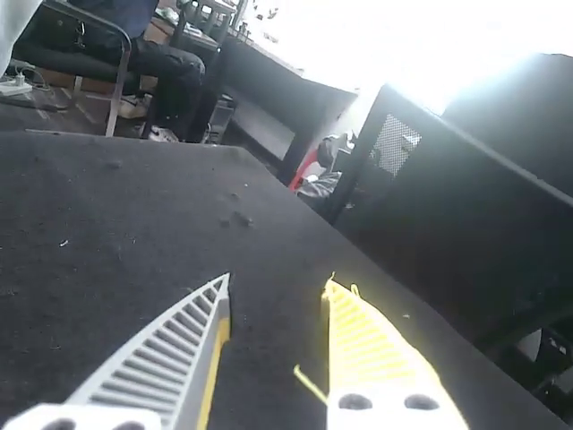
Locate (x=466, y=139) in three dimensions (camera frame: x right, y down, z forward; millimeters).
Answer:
(278, -102, 593)

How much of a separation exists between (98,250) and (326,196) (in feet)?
1.916

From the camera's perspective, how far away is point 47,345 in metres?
0.229

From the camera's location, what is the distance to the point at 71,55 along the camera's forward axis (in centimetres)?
162.4

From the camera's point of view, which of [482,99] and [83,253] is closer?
[83,253]

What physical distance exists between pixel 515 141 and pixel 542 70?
133 mm

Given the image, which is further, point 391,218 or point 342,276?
point 391,218

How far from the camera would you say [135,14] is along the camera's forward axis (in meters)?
1.620

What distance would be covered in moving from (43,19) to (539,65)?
1606 mm

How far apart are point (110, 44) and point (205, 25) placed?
497 mm

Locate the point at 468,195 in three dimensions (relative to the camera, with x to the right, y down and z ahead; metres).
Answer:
(0.290, -0.021, 0.613)

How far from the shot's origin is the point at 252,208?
463mm

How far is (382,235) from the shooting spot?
762 mm

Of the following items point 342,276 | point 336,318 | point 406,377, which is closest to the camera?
point 406,377

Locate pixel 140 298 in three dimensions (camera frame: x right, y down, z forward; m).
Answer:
(-0.095, 0.062, 0.285)

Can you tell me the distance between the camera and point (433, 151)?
2.063ft

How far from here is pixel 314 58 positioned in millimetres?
2062

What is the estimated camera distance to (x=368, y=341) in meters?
0.099

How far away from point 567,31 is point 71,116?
6.778ft

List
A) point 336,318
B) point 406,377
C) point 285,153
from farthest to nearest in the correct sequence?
1. point 285,153
2. point 336,318
3. point 406,377

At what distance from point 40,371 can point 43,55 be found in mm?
1702

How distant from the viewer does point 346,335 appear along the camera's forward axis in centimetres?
10.4

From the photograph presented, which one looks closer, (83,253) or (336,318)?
(336,318)
